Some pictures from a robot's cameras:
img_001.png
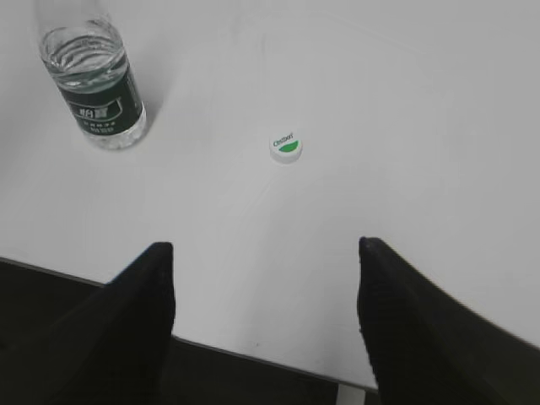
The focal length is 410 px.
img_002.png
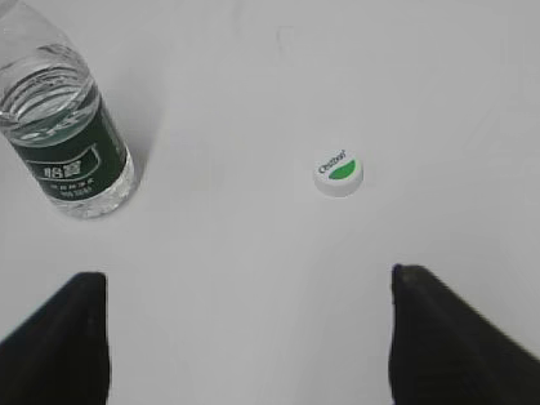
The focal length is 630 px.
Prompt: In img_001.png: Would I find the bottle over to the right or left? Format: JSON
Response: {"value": "left"}

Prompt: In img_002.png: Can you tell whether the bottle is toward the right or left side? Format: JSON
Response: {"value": "left"}

